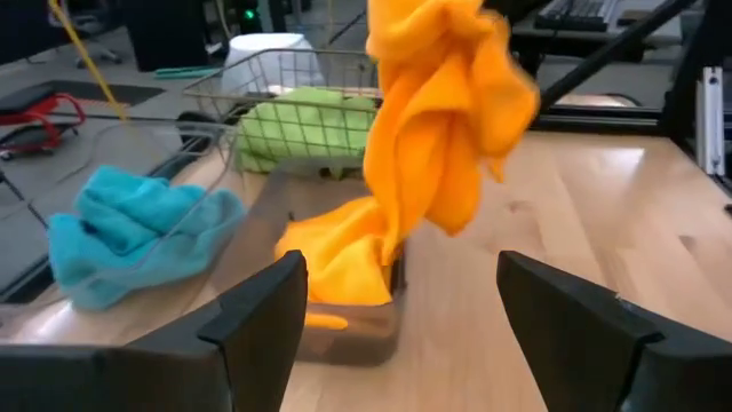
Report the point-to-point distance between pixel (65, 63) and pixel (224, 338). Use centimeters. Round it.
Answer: 580
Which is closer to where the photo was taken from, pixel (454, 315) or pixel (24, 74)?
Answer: pixel (454, 315)
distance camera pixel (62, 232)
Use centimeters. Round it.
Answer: 29
